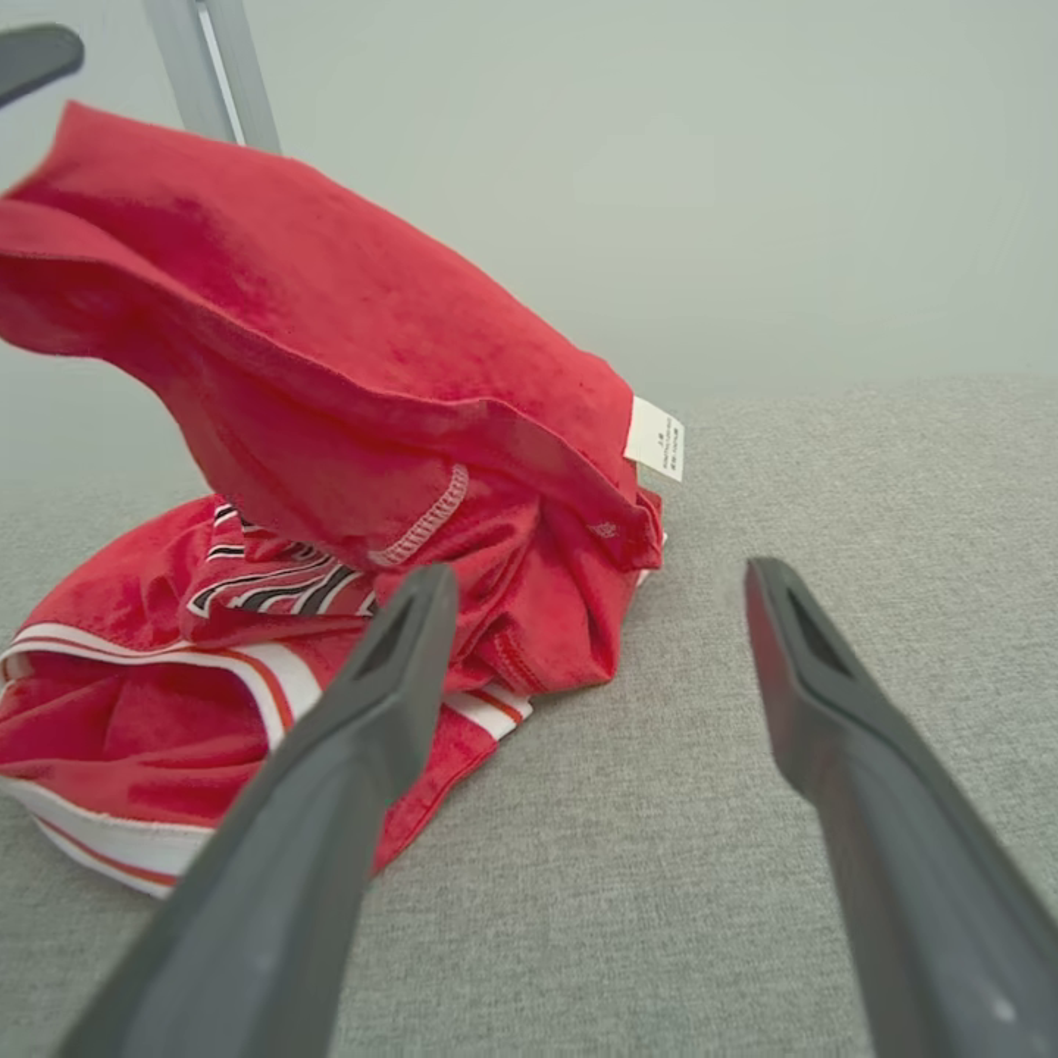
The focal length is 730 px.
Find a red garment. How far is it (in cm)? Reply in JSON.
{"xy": [400, 420], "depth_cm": 18.7}
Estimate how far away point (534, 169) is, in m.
0.663
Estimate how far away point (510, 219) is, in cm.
68.5
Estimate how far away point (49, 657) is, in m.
0.244
